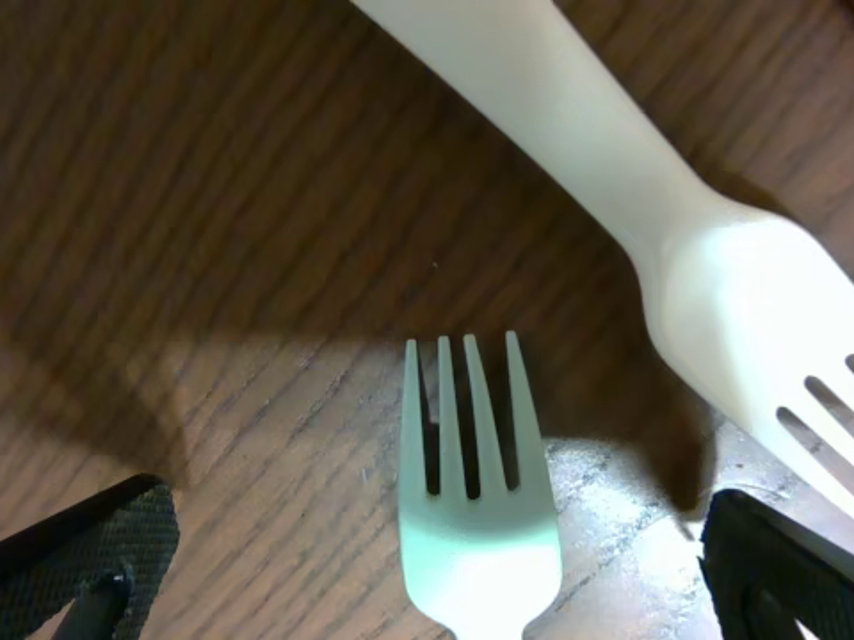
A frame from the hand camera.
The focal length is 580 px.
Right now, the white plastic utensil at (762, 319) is 61 millimetres from the gripper tips.
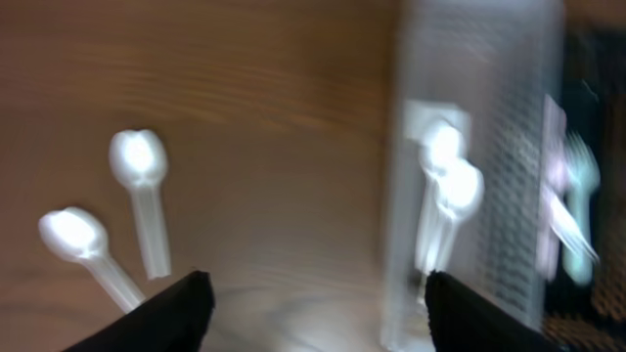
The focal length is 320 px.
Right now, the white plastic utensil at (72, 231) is 381 millimetres from the gripper tips.
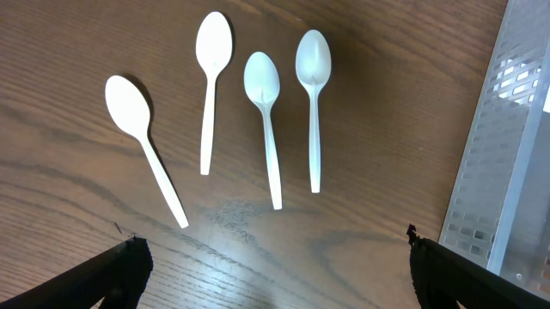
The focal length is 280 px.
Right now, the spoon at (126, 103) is 257 millimetres from the gripper tips.
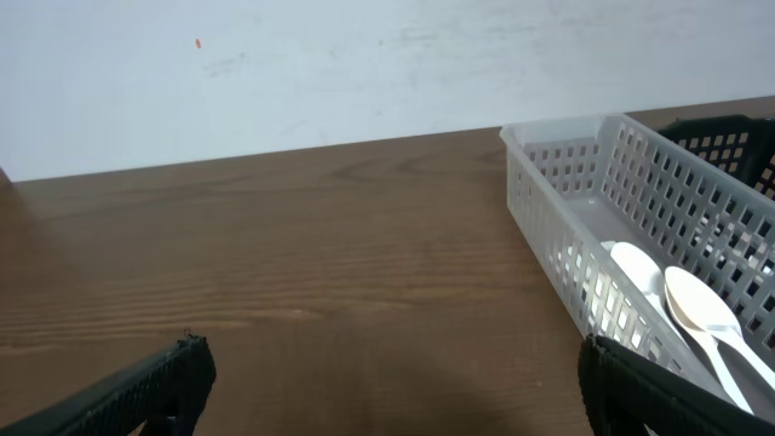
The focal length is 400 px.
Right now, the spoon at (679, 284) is 289 millimetres from the gripper tips.
